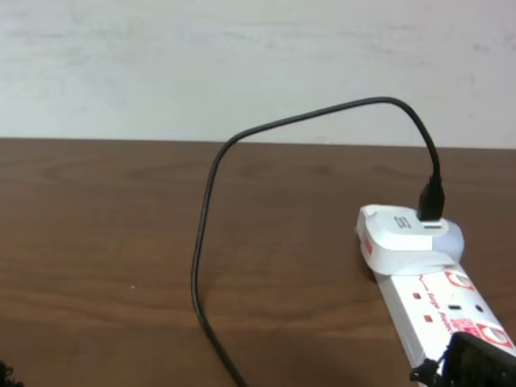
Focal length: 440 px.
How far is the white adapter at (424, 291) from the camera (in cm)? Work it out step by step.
Actual size ≈ 6.4 cm
Opposite edges: (389, 309), (464, 272)
Size in pixels = √((464 − 389)² + (309 − 272)²) = 84 px
Depth = focal length × actual size ÷ size in pixels = 440 × 6.4 ÷ 84 = 33.5 cm
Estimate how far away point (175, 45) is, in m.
0.55
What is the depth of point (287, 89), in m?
0.57
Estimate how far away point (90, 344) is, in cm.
30.8
